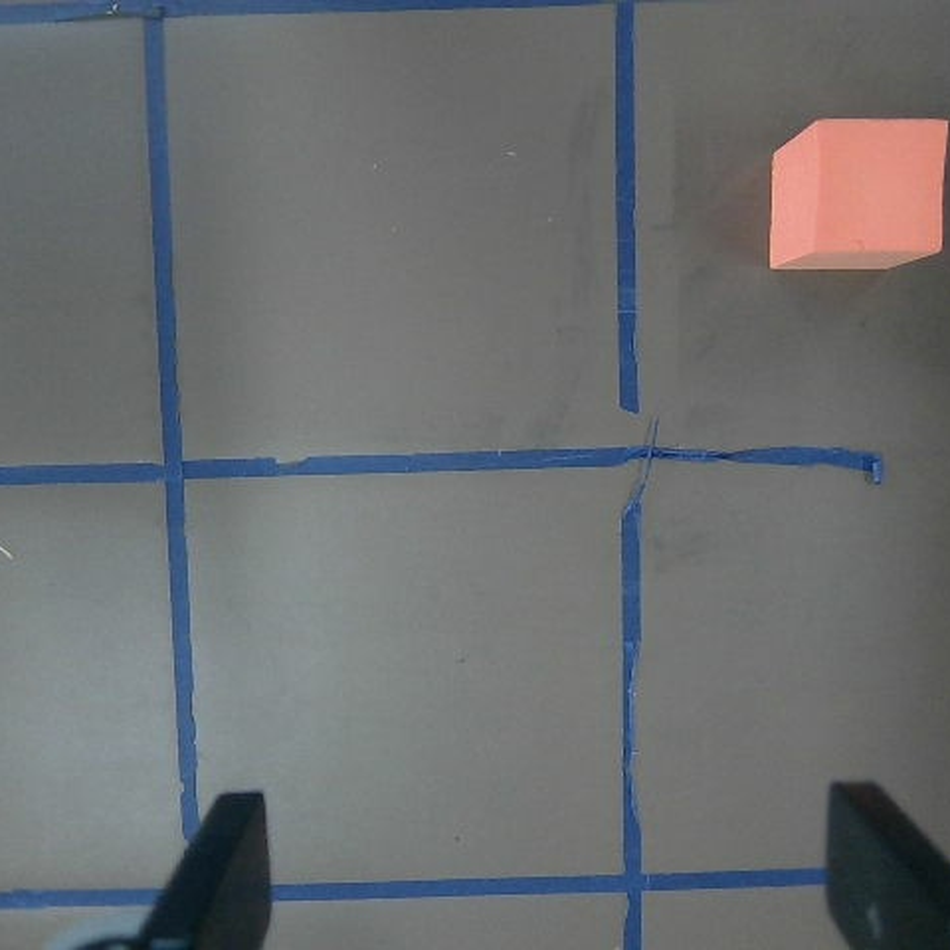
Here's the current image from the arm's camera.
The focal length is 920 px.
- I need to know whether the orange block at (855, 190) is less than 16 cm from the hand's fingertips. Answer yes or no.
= No.
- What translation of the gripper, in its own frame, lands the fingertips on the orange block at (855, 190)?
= Right by 16.0 cm, up by 16.1 cm and forward by 27.8 cm.
